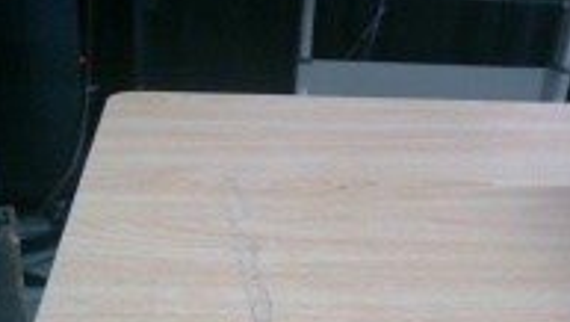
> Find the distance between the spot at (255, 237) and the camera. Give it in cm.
From the viewpoint of this photo, the spot at (255, 237) is 29.6 centimetres away.
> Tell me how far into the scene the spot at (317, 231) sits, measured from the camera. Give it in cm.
The depth of the spot at (317, 231) is 30.4 centimetres.
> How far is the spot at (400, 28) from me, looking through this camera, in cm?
The camera sees the spot at (400, 28) at a depth of 134.6 centimetres.
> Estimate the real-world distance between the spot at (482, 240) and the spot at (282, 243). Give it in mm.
Between the spot at (482, 240) and the spot at (282, 243), the distance is 98 millimetres.
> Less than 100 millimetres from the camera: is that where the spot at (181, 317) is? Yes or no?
No.
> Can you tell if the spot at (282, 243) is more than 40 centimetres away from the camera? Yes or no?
No.
